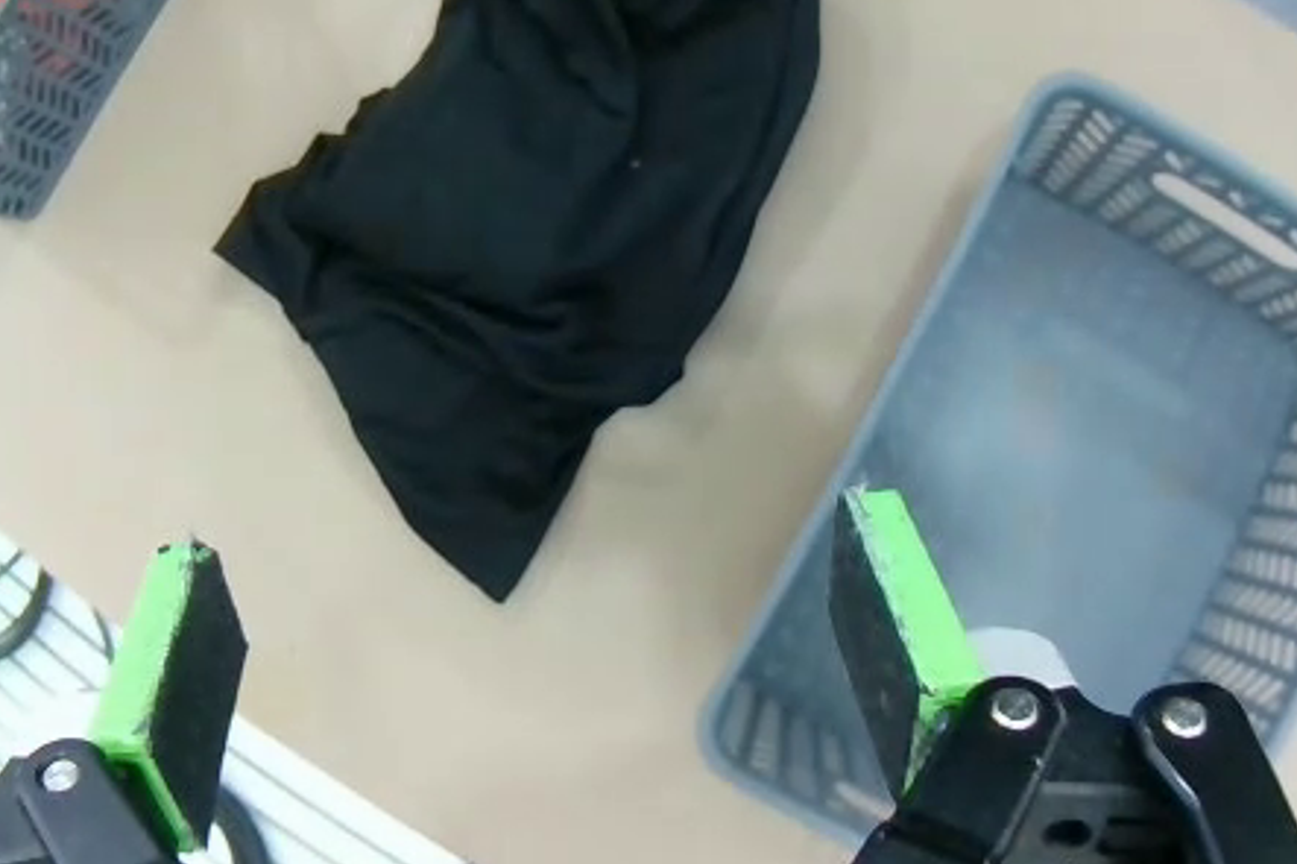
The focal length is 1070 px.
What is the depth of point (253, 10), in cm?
57.7
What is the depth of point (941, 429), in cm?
49.0
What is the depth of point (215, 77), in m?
0.57
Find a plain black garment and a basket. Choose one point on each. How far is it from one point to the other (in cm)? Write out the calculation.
Plain black garment: pixel (505, 259), depth ≈ 49.1 cm
Basket: pixel (60, 39), depth ≈ 51.6 cm
Offset in the image plane ≈ 27.5 cm
Depth offset = 51.6 - 49.1 = 2.5 cm
Total distance = √(offset in the image plane² + depth offset²) = √(27.5² + 2.5²) = 27.6 cm
